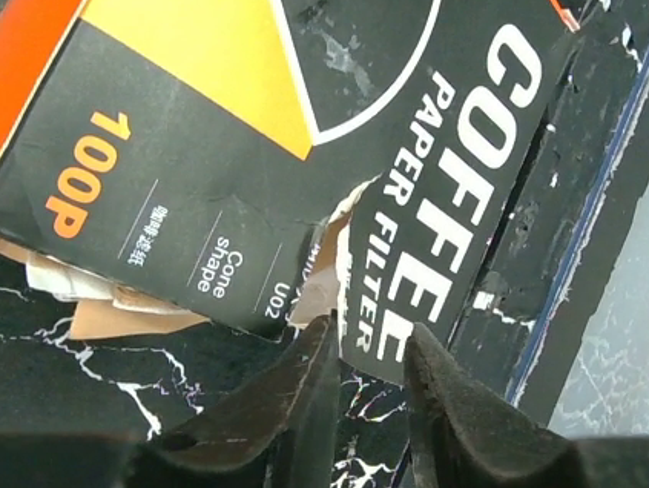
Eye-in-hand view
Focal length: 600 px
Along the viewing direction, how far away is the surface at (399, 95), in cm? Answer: 15.7 centimeters
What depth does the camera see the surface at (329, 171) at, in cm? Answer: 14.9 centimeters
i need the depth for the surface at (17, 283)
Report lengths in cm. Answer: 17.0 centimeters
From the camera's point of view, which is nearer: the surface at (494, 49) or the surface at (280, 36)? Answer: the surface at (280, 36)
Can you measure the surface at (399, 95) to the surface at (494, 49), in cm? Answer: 3.9 centimeters
